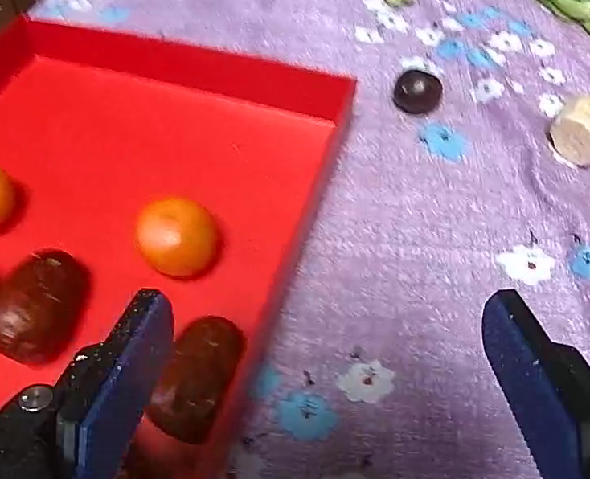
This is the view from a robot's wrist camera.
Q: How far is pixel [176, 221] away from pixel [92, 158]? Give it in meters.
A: Roughly 0.090 m
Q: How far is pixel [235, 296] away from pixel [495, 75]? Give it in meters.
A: Roughly 0.210 m
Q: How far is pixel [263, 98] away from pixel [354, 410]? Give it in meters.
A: Roughly 0.174 m
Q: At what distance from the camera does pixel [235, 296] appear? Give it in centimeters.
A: Roughly 20.7 cm
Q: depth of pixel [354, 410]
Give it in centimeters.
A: Roughly 18.0 cm
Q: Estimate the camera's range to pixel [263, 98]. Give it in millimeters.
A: Roughly 269 mm
